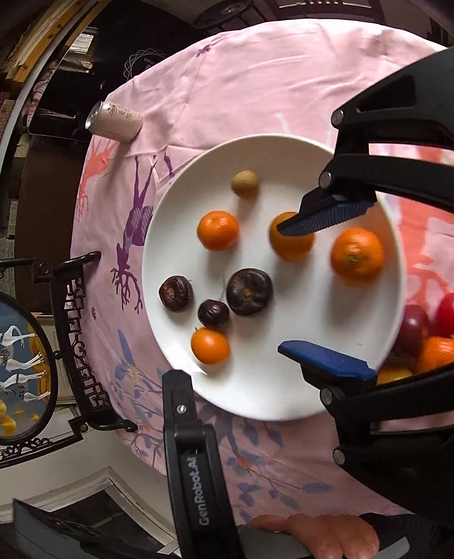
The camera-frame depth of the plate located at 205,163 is 19.7 centimetres.
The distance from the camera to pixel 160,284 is 25.0 centimetres.
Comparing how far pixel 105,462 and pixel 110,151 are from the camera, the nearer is pixel 110,151.
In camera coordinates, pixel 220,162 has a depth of 19.3 centimetres.
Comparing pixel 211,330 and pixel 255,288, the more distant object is pixel 211,330.
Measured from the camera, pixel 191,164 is 20.1 centimetres away.
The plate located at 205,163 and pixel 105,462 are 145.8 centimetres apart.
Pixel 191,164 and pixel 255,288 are 13.6 centimetres apart.
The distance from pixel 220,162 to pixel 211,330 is 16.2 centimetres.
